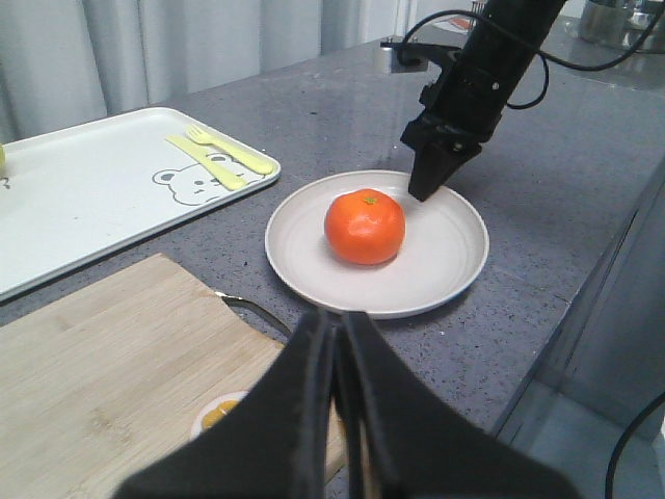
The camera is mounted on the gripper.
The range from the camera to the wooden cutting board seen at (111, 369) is 341 millimeters.
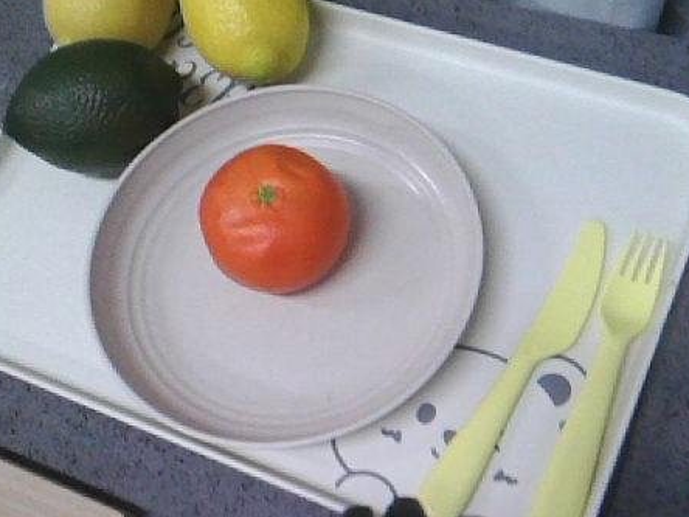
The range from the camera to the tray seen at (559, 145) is 407 millimeters.
